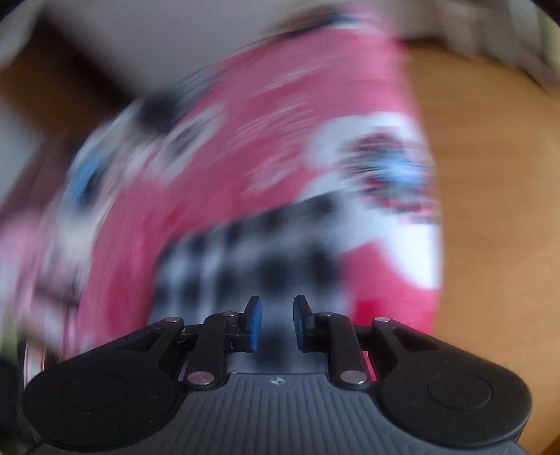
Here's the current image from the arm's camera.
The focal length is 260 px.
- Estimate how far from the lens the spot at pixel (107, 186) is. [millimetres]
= 581
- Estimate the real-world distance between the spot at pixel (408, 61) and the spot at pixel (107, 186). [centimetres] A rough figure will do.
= 148
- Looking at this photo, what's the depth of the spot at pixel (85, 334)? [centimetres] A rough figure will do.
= 44
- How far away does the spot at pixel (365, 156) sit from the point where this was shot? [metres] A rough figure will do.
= 0.29
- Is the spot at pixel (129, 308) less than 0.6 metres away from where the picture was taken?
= Yes
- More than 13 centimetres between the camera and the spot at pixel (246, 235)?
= Yes
